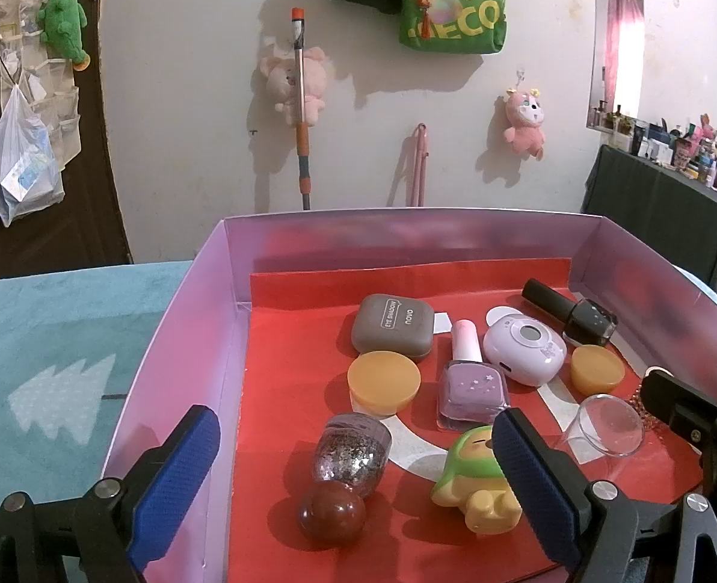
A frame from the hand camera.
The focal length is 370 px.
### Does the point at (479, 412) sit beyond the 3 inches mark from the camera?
yes

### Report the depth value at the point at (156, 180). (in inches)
43.5 inches

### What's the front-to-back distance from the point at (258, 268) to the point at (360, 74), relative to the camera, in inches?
29.8 inches

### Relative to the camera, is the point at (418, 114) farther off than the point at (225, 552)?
yes

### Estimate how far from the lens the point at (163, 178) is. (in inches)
43.5 inches

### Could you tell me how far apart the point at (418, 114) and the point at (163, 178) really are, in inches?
34.5 inches

